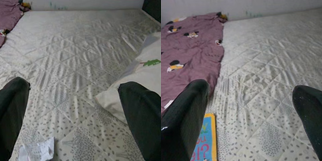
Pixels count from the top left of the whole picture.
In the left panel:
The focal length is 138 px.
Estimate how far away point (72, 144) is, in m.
0.39
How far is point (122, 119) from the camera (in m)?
0.42
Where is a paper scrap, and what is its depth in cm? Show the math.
Location: (37, 151)
Edges: (19, 148), (54, 148)
Size in pixels = 54 − 19 = 35 px
Actual size ≈ 9.6 cm
Distance from the camera = focal length × actual size / size in pixels = 138 × 9.6 / 35 = 37.9 cm
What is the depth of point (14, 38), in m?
0.90
